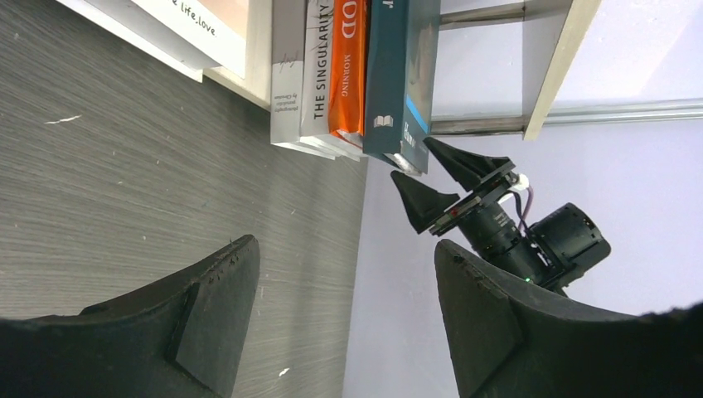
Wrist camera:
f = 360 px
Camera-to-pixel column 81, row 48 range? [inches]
10.6 inches
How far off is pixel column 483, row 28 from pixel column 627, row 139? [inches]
17.3 inches
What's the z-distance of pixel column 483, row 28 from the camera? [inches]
23.5 inches
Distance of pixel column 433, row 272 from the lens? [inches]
32.3 inches
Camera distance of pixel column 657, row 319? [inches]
1.6 inches
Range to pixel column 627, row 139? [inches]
30.1 inches
